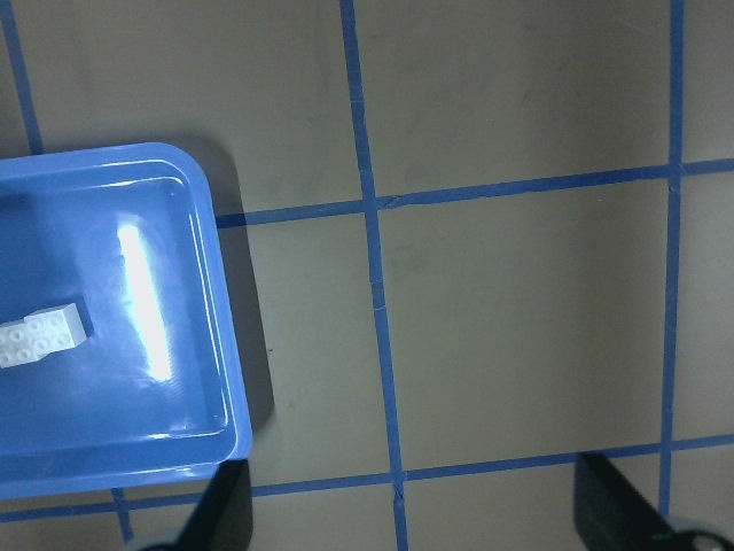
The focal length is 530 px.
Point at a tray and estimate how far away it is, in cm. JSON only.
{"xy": [172, 379], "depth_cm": 44.3}
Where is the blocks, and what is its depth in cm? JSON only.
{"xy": [41, 335], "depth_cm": 41.1}
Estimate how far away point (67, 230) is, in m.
0.41
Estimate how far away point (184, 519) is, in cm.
47.7
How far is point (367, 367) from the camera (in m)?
0.45
